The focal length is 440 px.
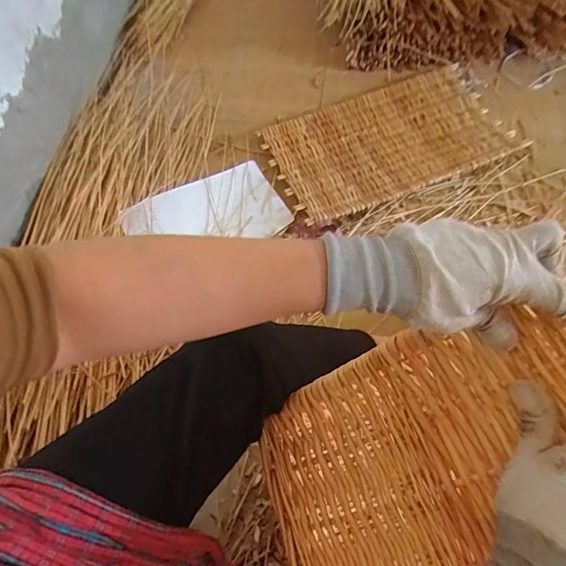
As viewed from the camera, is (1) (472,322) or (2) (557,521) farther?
(1) (472,322)

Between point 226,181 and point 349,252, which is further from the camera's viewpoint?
point 226,181

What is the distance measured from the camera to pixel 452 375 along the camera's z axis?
372 millimetres

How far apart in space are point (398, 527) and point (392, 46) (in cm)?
110.5

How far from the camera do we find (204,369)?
16.19 inches

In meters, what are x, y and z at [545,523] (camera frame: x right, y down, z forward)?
(0.163, 0.149, 0.270)

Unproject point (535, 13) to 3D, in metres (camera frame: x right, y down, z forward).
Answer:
(0.589, -0.627, 1.014)

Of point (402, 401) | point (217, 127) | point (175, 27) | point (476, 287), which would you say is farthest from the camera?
point (175, 27)

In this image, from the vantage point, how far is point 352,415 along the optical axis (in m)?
0.438

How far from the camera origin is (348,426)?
1.443 feet

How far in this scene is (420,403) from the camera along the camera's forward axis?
390 mm

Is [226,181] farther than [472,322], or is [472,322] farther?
[226,181]

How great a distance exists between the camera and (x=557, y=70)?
1.104 metres

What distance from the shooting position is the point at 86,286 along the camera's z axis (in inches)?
10.19

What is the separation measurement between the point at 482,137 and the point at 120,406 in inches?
37.88

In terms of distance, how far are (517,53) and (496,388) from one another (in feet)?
3.747

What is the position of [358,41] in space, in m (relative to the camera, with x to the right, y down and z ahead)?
(0.191, -0.610, 1.100)

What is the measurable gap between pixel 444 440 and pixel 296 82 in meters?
1.016

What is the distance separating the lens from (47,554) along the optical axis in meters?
0.363

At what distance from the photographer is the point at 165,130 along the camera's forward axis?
1.067m

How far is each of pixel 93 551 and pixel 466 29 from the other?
1.285 m

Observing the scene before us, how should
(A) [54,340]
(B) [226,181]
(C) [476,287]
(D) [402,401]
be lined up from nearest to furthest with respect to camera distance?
(A) [54,340], (C) [476,287], (D) [402,401], (B) [226,181]

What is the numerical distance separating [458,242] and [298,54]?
1.064 meters
